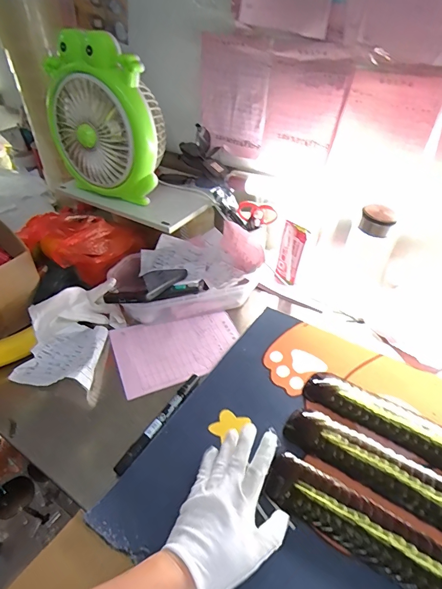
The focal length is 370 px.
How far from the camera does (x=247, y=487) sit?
0.394 m

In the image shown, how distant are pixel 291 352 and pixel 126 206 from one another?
1.381 feet

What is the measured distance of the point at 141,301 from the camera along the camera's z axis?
57.0 centimetres

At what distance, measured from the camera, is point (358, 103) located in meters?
0.567

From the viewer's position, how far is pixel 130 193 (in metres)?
0.682

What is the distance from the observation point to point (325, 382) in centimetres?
58.1

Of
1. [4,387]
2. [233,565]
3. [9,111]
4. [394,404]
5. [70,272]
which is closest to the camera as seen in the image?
[233,565]

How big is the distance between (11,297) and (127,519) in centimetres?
38.0

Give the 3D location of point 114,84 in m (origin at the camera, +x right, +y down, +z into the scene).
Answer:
(-0.166, -0.328, 0.576)

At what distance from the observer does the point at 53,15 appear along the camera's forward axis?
2.312 feet

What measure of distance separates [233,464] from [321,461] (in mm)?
114

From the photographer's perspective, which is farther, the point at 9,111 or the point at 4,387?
the point at 9,111

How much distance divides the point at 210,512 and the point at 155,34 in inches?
34.99

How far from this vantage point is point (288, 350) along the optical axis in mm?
606

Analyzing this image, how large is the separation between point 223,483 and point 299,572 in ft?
0.361

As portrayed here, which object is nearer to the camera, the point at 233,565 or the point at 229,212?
the point at 233,565

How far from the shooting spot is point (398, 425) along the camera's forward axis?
0.487m

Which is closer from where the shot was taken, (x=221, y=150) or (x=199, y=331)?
(x=199, y=331)

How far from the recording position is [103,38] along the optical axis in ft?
1.751

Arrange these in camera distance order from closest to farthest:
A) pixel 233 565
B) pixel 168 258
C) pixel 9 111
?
pixel 233 565
pixel 168 258
pixel 9 111

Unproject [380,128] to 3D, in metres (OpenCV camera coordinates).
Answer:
(0.241, -0.251, 0.560)

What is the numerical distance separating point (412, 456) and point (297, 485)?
0.525 feet

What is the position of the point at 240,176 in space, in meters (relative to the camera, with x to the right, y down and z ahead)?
(0.038, -0.237, 0.740)
